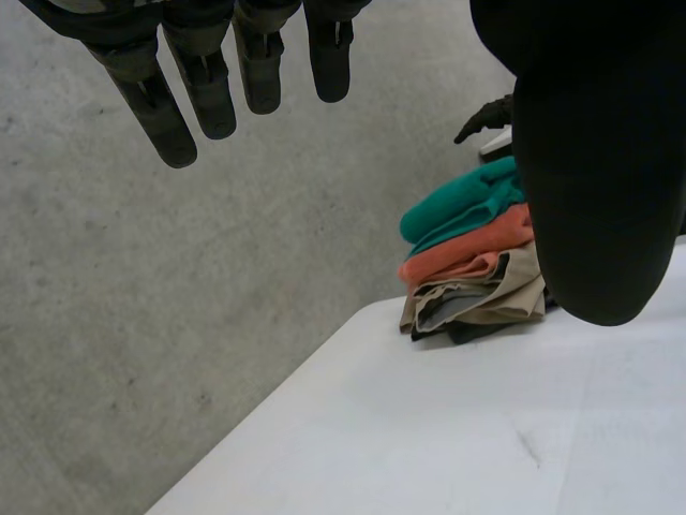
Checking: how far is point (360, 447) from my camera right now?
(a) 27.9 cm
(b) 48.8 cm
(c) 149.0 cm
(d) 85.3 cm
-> b
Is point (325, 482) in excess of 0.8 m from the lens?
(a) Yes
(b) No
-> b
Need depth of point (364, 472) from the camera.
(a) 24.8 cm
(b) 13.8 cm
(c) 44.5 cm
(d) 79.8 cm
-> c
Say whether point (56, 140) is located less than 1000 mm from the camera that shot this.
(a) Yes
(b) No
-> a
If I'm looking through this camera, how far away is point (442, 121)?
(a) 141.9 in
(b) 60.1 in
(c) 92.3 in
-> b
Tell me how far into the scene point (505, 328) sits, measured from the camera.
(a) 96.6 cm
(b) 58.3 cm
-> b
